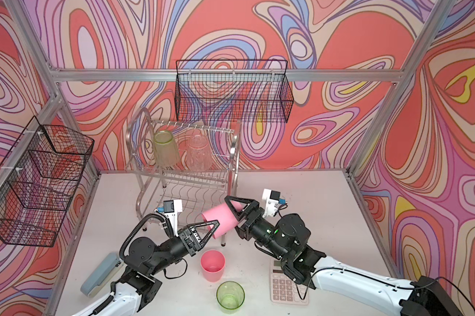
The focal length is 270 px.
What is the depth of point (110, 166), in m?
1.251
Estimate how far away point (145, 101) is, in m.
1.024
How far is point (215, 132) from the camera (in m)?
1.141
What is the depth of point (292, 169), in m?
1.281
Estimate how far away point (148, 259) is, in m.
0.566
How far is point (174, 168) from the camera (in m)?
1.275
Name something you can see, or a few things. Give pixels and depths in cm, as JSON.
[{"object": "clear pink cup", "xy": [198, 149], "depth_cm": 81.2}]
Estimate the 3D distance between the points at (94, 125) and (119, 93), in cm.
18.2
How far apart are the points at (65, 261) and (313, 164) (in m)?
1.136
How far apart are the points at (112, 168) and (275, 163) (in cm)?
76.4
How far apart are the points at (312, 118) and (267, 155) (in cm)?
24.5
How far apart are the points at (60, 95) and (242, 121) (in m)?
0.684
